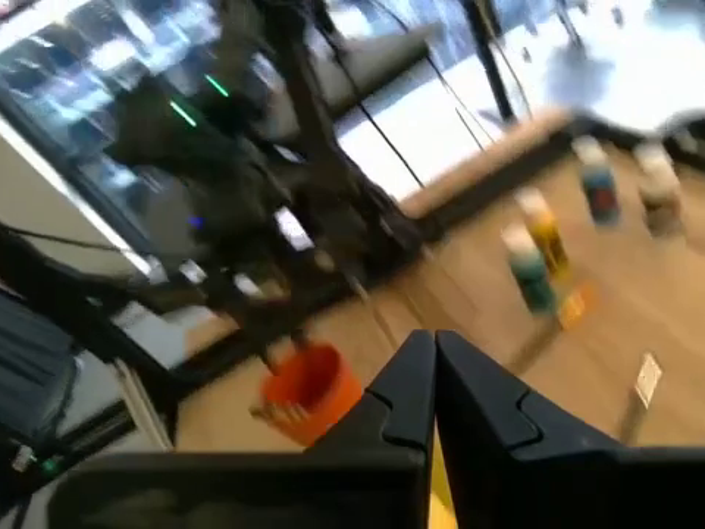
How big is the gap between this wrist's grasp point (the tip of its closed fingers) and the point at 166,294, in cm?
31.4

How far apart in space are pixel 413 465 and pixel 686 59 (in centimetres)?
298.8

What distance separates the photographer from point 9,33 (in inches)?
117.12

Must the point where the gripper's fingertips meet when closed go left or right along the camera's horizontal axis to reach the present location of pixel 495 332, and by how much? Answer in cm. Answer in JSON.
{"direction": "right", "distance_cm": 13.6}

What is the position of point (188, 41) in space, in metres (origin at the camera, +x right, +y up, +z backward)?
(-1.071, 1.467, -3.214)

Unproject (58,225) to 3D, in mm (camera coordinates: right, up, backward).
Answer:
(-1931, 257, -3290)

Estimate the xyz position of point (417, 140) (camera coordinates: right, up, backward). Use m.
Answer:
(0.415, 0.780, -2.960)

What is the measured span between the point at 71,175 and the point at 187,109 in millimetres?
3509

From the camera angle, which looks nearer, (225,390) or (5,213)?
(225,390)

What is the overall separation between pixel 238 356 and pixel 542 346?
429 mm

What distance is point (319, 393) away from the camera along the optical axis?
1.447 feet

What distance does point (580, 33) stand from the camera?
10.104 ft

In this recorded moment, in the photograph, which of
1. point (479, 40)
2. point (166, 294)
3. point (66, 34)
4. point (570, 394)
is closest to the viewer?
point (166, 294)

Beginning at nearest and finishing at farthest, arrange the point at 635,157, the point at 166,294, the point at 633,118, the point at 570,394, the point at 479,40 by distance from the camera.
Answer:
the point at 166,294 < the point at 570,394 < the point at 635,157 < the point at 633,118 < the point at 479,40

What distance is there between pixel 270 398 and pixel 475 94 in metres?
3.038

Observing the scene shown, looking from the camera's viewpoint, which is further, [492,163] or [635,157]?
[492,163]

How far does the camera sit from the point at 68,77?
316.0 centimetres

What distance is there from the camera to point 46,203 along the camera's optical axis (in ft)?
10.570

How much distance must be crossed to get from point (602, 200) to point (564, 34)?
3.267 m

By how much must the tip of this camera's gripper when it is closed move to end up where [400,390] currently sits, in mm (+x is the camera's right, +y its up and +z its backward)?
(-13, -1, 35)

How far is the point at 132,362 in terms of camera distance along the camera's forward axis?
25.86 inches

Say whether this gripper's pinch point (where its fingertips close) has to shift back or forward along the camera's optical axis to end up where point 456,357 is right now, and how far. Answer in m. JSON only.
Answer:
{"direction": "back", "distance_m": 0.022}

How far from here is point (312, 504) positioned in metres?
0.036

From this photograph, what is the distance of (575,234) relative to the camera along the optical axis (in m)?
0.552

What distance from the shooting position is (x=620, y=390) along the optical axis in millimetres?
388

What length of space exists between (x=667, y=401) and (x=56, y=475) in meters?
0.794

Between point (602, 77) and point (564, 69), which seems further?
point (564, 69)
